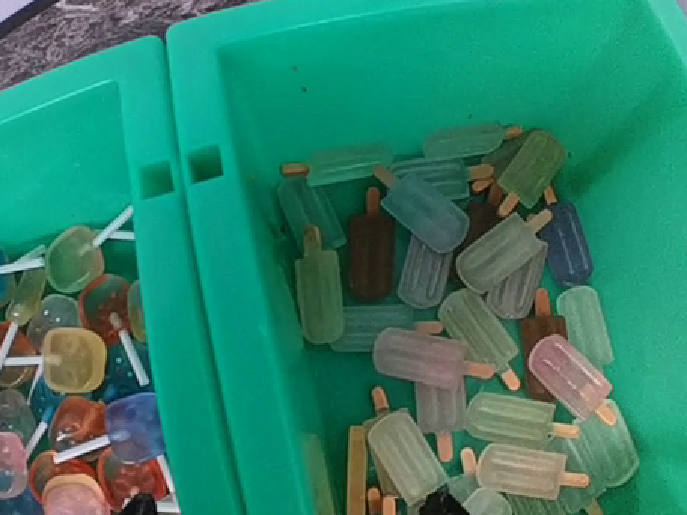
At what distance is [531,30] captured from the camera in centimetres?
11.1

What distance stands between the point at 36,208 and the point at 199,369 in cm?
9.4

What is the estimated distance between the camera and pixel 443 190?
0.535ft

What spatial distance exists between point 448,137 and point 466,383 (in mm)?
76

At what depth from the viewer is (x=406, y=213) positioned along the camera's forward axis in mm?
160

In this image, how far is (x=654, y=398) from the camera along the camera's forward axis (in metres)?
0.13

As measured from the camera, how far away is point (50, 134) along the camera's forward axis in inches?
4.10

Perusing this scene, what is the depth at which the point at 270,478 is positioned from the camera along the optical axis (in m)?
0.08

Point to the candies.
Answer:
(424, 348)

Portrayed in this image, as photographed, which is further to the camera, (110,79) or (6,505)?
(6,505)

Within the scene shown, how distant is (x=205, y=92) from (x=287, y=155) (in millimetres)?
56

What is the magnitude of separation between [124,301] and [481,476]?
12.2cm

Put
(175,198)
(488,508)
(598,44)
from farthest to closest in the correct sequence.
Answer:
(488,508) → (598,44) → (175,198)

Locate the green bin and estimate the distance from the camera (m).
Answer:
(273, 62), 0.105 m

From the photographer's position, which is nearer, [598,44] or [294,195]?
[598,44]

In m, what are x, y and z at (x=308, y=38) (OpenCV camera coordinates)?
(-0.007, -0.045, 0.100)

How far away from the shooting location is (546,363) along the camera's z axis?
0.492 feet

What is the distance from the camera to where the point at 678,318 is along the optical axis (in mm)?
119

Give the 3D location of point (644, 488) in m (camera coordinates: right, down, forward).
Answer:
(0.100, 0.074, 0.139)
